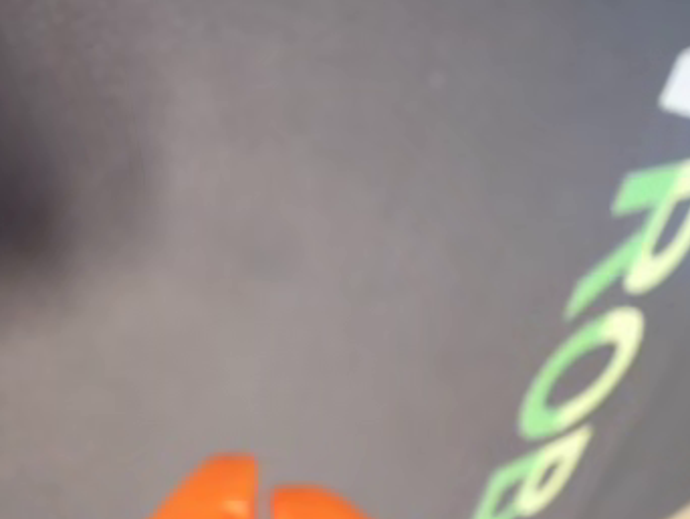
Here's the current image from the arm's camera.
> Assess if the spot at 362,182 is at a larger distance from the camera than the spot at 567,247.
No.
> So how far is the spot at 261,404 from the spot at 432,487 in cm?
16.0 cm.
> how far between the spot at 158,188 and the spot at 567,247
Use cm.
21.2 cm.
